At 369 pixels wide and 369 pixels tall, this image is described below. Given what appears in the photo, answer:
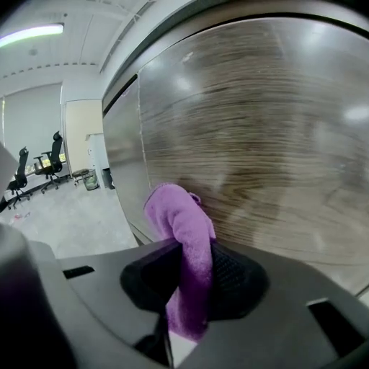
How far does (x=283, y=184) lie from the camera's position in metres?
0.055

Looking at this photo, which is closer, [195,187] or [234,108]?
[234,108]

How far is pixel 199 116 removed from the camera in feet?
0.248

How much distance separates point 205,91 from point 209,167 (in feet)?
0.193

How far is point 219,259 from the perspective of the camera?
2.92 inches

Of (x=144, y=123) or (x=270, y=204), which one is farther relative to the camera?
(x=144, y=123)

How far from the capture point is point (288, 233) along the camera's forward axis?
0.059m

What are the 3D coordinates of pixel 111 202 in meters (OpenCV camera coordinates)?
(-0.804, 0.191, 1.089)

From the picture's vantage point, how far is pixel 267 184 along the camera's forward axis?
0.062 metres

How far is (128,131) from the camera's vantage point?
228 mm

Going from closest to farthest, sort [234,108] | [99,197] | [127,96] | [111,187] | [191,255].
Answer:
[234,108]
[191,255]
[127,96]
[99,197]
[111,187]

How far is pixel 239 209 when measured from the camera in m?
0.080

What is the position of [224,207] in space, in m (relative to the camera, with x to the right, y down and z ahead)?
(0.035, 0.020, 0.088)

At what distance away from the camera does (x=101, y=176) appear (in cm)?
142.5

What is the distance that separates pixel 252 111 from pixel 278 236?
0.096 metres

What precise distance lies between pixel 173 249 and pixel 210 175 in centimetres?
6.7

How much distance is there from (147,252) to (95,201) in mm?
1498
